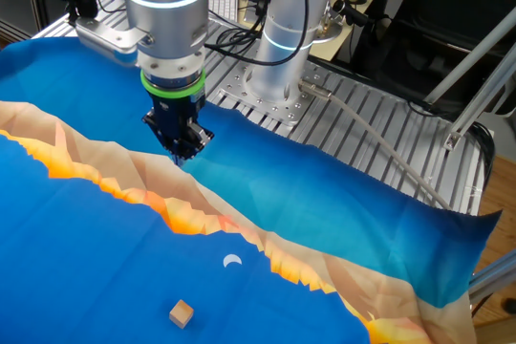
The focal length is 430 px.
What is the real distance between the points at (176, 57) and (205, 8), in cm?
6.7
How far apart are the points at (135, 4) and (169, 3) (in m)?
0.040
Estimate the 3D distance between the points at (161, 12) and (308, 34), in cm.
60.4
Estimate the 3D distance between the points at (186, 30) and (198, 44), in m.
0.032
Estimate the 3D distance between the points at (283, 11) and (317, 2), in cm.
7.5
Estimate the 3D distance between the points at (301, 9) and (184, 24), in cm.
53.3
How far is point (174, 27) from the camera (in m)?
0.490
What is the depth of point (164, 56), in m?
0.521
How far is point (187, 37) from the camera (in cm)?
50.8
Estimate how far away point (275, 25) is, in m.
0.994
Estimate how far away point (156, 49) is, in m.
0.515
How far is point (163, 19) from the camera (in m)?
0.484
